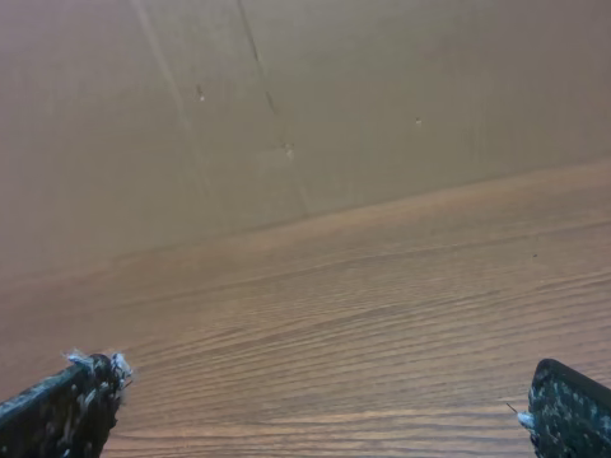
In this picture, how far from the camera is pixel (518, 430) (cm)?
I'd estimate 25.2 cm.
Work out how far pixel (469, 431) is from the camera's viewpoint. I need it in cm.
Approximately 26.3 cm.
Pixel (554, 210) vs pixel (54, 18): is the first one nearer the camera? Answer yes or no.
yes
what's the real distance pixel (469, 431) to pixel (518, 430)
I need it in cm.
Roughly 3.0 cm.
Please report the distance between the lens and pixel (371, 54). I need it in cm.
The depth is 53.9 cm.
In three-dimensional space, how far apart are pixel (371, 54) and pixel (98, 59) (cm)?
Somewhere around 39.0 cm.
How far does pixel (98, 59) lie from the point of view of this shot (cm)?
Roughly 60.9 cm from the viewpoint.
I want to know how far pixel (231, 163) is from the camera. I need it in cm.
Somewhere near 64.7 cm.
